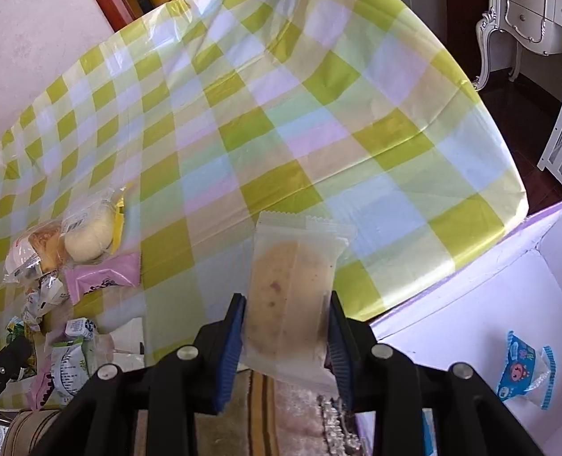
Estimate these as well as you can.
The point at (x=221, y=296) is how far from the camera, in mm? Tell me briefly. Answer: 190 mm.
The point at (x=385, y=142) — depth, in mm? Tell me briefly. Answer: 222 mm from the camera.
What's the distance from my viewpoint to the point at (x=431, y=82), in mm? Tell me briefly. Answer: 192 mm, roughly.
Can you tell me whether the point at (x=437, y=242) or the point at (x=255, y=216) is closer to the camera? Tell me briefly. Answer: The point at (x=437, y=242) is in front.
need distance the point at (x=286, y=235) to the point at (x=437, y=242)
Measure in mm. Tell me briefly. Answer: About 109 mm apart.
Based on this photo, what's the distance between the point at (x=360, y=222) and the point at (x=385, y=142), in mm? Tell me briefly. Answer: They're about 86 mm apart.
Is the camera closer to the point at (x=286, y=235) than to the point at (x=360, y=222)? Answer: yes
Could you work out the distance between the point at (x=255, y=216) and the point at (x=221, y=296), in mm? Tell me briefly. Answer: I'd say 69 mm.
